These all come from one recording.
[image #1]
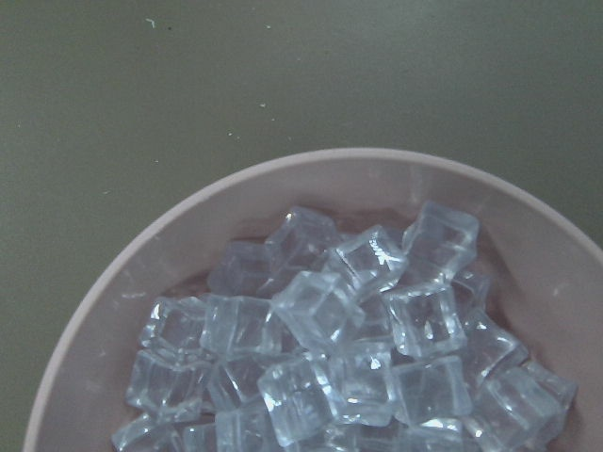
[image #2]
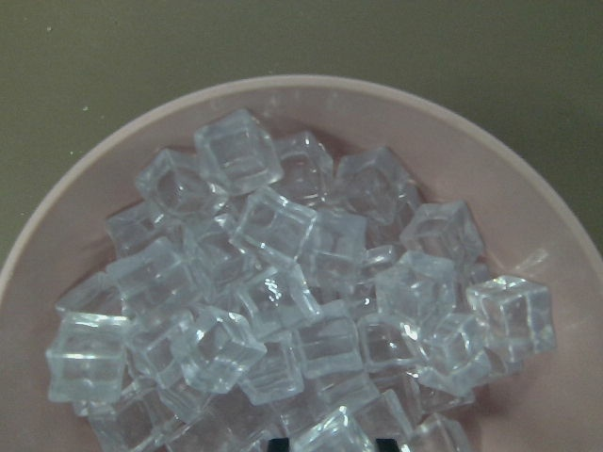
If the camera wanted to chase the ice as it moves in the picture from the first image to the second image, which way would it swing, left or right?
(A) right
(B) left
B

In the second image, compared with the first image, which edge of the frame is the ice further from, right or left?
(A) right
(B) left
A

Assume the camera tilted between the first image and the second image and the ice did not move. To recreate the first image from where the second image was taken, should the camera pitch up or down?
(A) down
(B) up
B

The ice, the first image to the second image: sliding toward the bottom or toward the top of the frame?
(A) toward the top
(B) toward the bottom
A

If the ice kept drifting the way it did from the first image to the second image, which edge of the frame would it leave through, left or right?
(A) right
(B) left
B

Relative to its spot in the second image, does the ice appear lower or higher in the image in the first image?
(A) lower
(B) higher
A

